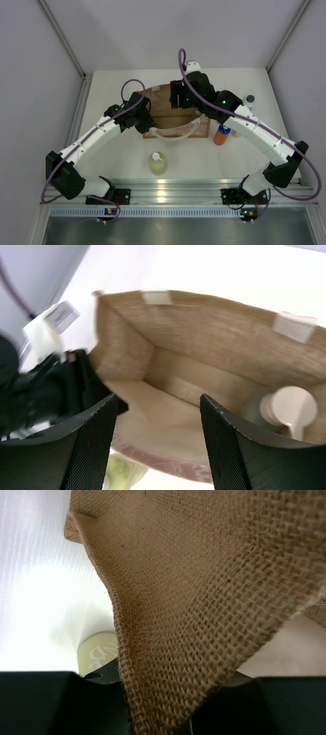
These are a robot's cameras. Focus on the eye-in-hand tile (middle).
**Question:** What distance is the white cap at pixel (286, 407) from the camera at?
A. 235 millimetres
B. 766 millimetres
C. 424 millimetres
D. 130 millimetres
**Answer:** A

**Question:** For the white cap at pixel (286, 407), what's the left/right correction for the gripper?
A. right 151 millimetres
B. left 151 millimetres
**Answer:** A

